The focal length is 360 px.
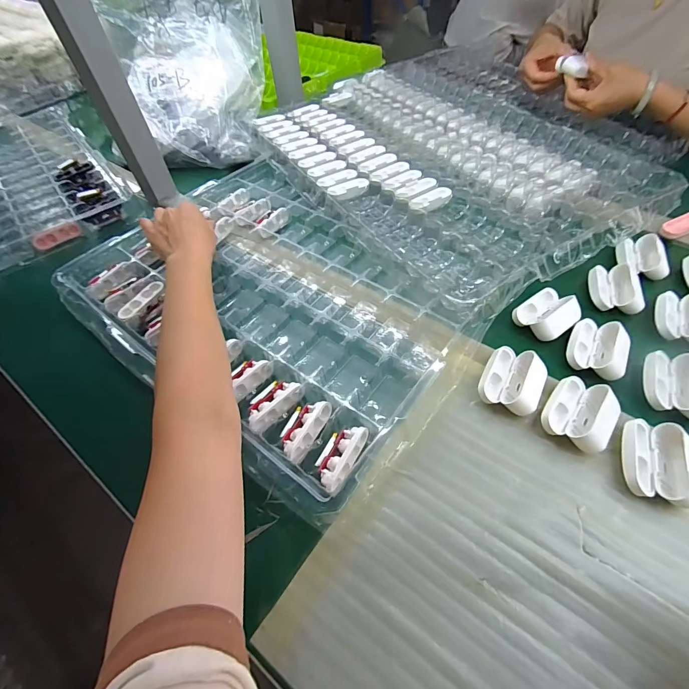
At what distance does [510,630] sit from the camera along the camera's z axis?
0.251 metres

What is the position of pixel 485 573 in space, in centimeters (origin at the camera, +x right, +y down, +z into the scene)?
(10.6, 17.3, 27.0)

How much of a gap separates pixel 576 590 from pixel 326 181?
53.3 centimetres

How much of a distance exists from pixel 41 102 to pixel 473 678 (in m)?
1.335

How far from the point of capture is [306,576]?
0.911 feet

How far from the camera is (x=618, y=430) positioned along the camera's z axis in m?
0.318

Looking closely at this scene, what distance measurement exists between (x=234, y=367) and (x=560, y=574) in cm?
33.5

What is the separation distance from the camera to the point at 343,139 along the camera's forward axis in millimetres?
596

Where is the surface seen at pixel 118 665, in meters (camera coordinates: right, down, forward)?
(-0.099, 0.141, 0.158)

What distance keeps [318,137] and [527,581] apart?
0.654 metres

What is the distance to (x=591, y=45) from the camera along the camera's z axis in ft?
2.264

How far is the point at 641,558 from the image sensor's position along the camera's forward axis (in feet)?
0.891

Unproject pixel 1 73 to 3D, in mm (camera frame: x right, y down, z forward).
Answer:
(-780, -615, 816)

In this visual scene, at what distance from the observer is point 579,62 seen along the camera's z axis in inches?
23.25

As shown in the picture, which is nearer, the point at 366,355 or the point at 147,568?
the point at 147,568

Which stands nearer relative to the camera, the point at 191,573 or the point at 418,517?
the point at 191,573

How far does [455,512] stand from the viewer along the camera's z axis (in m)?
0.294

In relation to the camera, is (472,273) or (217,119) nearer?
(472,273)

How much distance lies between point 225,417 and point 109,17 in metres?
0.756

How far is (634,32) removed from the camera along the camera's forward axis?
24.51 inches

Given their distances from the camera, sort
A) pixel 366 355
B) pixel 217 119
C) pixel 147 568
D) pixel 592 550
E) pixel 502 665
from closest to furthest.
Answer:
pixel 147 568 < pixel 502 665 < pixel 592 550 < pixel 366 355 < pixel 217 119

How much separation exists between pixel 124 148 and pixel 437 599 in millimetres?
668

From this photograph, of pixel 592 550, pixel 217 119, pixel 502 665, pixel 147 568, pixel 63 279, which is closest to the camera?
pixel 147 568
